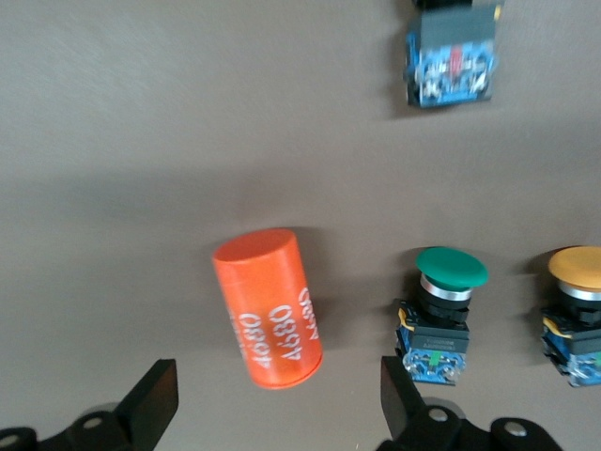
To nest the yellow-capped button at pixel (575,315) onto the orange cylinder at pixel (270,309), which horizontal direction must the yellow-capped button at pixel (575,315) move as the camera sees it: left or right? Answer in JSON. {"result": "left"}
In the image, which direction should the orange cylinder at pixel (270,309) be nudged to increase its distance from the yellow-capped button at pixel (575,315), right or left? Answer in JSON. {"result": "left"}
